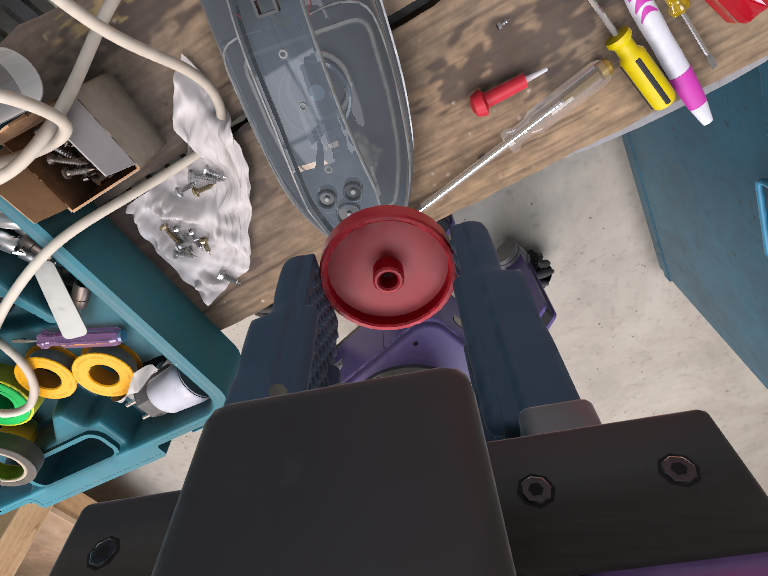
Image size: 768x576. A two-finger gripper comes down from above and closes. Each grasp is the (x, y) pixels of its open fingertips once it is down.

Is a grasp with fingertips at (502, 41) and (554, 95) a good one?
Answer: No

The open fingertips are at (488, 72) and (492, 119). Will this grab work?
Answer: Yes

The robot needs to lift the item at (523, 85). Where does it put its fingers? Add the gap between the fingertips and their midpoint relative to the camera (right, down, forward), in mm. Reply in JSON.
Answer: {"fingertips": [[499, 64], [506, 109]], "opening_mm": 29, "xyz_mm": [76, -127, 317]}

